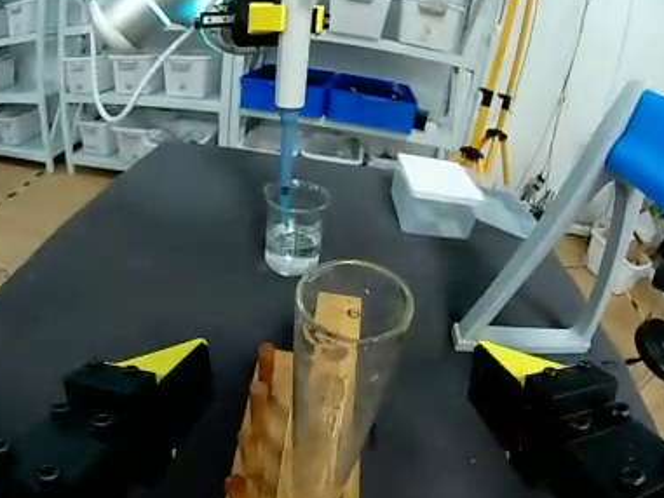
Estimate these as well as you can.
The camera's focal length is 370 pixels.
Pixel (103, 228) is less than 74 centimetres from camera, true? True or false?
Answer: True
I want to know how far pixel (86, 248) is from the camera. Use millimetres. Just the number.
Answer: 359
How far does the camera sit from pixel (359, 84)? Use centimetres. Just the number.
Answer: 198.5
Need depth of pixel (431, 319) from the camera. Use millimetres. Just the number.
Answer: 355
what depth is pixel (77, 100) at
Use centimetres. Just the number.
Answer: 167.8
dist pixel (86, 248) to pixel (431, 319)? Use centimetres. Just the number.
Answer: 39.0
